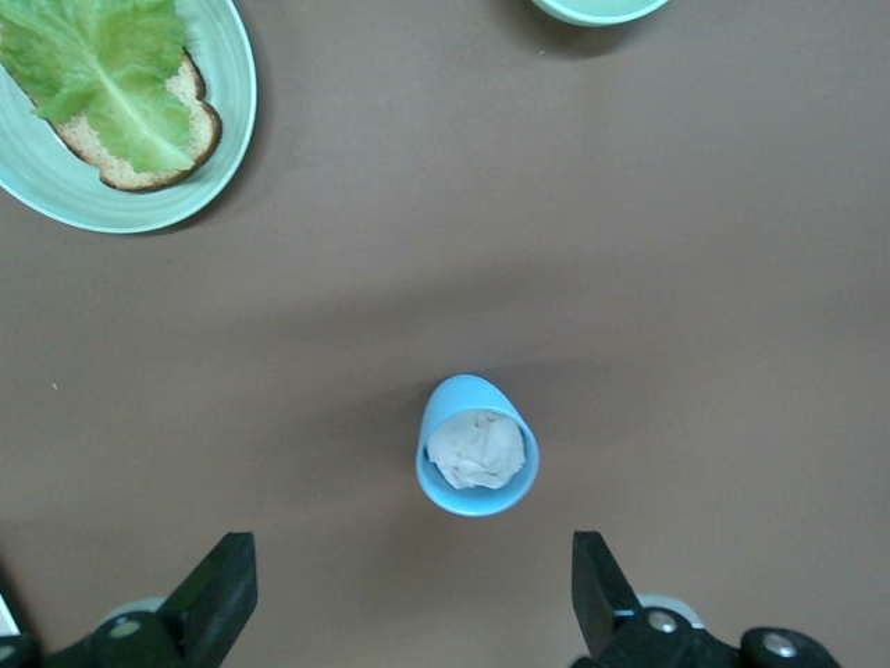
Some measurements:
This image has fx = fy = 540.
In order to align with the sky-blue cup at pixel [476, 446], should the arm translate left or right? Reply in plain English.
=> Relative to the gripper, the sky-blue cup at pixel [476, 446] is on the right.
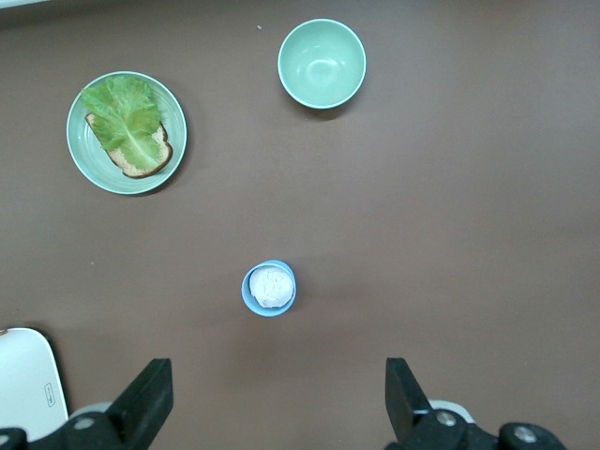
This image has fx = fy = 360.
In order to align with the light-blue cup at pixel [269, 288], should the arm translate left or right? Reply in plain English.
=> Relative to the gripper, the light-blue cup at pixel [269, 288] is on the left.
